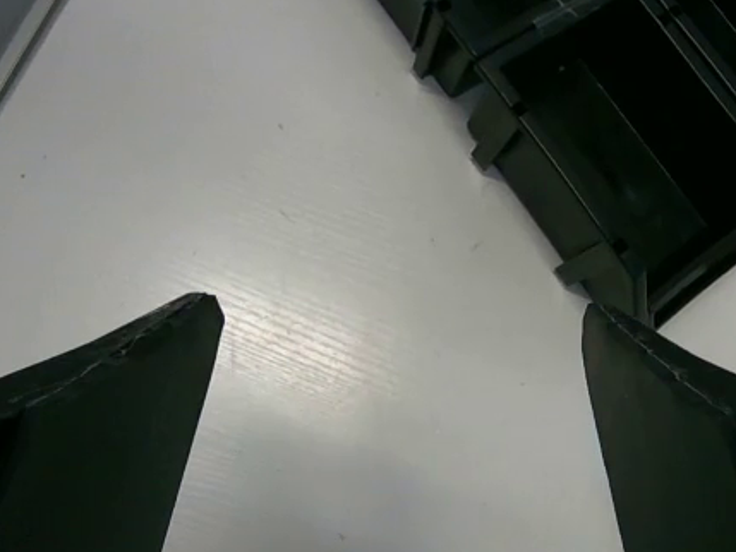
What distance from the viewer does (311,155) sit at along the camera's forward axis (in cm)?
41.2

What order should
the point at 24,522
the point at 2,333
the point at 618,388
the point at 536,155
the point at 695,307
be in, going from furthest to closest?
the point at 695,307
the point at 2,333
the point at 536,155
the point at 618,388
the point at 24,522

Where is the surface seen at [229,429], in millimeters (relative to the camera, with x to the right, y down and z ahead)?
(-75, 83, 379)

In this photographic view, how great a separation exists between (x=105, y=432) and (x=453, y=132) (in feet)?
1.154

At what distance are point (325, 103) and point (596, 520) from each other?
297 millimetres

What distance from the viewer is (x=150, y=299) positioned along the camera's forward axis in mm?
388

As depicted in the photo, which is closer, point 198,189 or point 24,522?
point 24,522

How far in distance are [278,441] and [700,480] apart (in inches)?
12.45

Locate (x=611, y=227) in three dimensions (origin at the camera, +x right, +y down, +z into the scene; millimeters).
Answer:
(126, -25, 339)

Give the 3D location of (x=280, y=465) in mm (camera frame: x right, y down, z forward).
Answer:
(-47, 103, 378)

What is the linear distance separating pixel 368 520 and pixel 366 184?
0.193 meters

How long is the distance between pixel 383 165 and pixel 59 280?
0.195 metres

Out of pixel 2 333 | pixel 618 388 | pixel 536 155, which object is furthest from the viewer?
pixel 2 333

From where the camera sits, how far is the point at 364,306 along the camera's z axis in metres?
0.398

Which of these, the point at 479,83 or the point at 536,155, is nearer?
the point at 536,155

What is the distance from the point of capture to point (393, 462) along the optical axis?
1.256ft

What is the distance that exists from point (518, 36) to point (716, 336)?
22.7cm

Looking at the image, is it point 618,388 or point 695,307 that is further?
point 695,307

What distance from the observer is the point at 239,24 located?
424 mm

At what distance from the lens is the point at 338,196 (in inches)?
16.11

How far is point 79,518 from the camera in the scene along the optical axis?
0.098 m

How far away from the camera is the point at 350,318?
39.6 centimetres

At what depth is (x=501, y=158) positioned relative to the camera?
40.0 centimetres
